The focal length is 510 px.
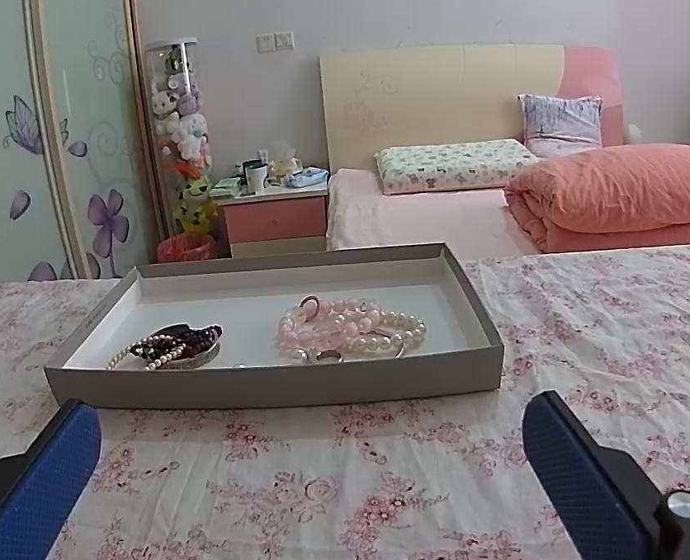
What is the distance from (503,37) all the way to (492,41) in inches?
2.36

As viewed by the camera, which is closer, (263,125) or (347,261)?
(347,261)

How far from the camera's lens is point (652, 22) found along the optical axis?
81.21 inches

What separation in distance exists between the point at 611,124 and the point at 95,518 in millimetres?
2558

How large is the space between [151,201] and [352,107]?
3.494 ft

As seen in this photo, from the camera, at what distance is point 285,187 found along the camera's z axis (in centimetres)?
214.7

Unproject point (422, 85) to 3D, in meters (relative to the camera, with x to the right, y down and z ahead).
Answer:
(0.361, -0.873, 2.168)

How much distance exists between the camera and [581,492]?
0.081 meters

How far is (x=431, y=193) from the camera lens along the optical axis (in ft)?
6.184

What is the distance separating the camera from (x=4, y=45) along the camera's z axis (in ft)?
3.908

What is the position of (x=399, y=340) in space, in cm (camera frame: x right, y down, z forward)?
(4.1, 4.5, 38.0)

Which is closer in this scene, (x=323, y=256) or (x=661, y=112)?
(x=323, y=256)

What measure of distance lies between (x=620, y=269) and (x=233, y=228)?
1830mm

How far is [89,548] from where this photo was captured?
21.6 cm

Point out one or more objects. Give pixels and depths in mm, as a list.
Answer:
- tray (280,382): 318 mm

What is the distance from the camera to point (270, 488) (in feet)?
0.859

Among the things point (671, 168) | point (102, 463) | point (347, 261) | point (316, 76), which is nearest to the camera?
point (102, 463)

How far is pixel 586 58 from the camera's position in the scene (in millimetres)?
2103
